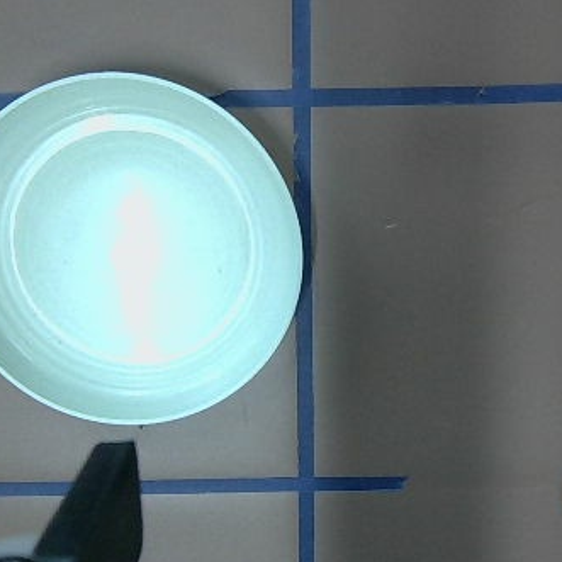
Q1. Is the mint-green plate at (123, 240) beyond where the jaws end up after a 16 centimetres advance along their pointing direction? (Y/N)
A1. Y

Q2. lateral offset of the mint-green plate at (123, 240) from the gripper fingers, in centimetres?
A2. left by 13.0 centimetres

